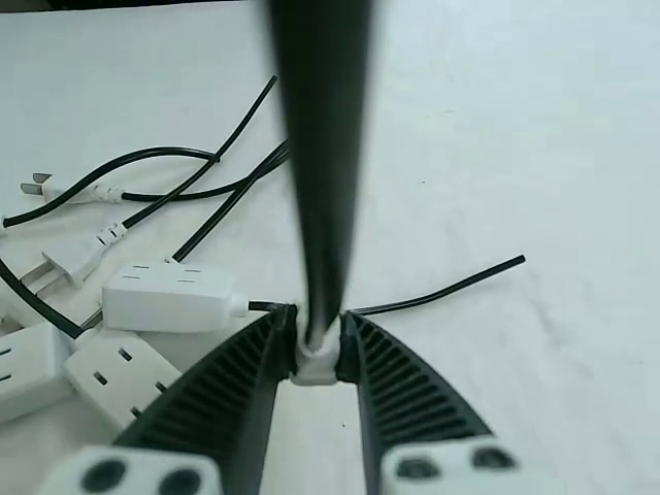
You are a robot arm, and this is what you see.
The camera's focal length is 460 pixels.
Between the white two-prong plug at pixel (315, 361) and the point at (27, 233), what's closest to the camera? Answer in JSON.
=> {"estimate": "white two-prong plug at pixel (315, 361)"}
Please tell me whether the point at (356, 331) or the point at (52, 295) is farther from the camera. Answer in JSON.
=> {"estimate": "point at (52, 295)"}
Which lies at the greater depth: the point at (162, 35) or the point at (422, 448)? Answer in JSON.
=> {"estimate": "point at (162, 35)"}
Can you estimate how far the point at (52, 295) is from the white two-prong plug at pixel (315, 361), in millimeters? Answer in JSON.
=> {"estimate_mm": 173}
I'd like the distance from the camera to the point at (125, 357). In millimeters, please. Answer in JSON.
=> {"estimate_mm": 198}
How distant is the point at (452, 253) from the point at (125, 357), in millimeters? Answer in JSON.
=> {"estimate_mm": 162}
